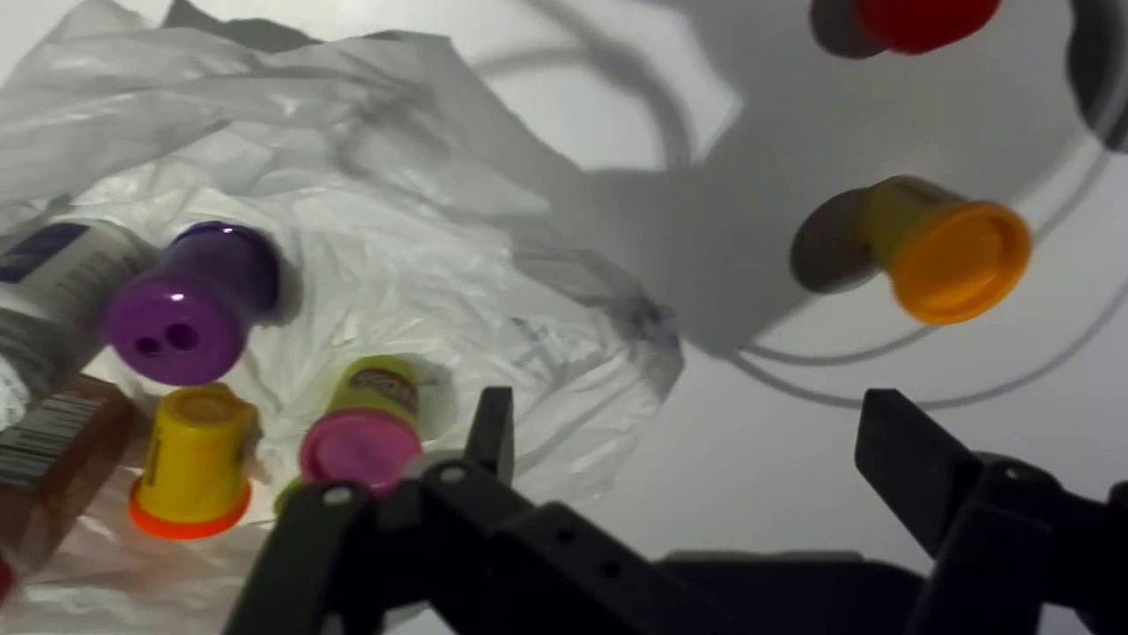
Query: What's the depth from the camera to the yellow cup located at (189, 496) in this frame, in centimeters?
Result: 28.9 centimeters
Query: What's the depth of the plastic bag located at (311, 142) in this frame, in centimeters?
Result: 20.5 centimeters
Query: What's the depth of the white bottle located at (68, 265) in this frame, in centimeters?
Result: 23.5 centimeters
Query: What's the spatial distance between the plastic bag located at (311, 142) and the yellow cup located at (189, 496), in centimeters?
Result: 18.1 centimeters
